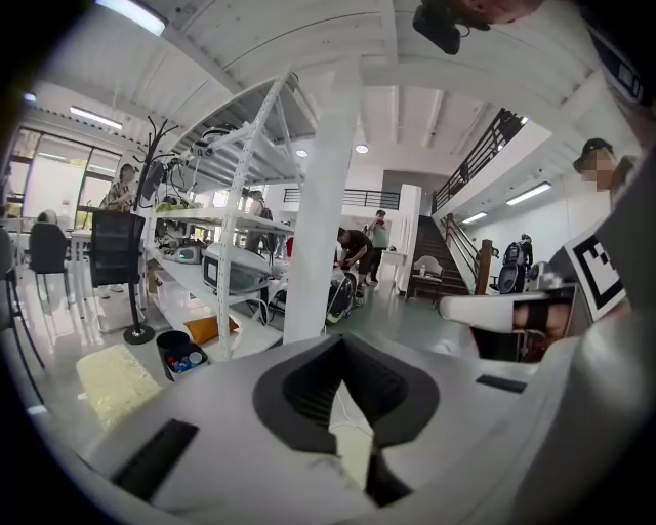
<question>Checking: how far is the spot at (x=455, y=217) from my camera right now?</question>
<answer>around 4.16 m</answer>
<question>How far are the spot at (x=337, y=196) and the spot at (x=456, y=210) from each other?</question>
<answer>around 4.56 m</answer>
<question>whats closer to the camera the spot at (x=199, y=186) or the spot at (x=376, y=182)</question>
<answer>the spot at (x=199, y=186)</answer>
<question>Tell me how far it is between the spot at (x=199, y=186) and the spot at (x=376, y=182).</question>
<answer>around 6.18 m</answer>
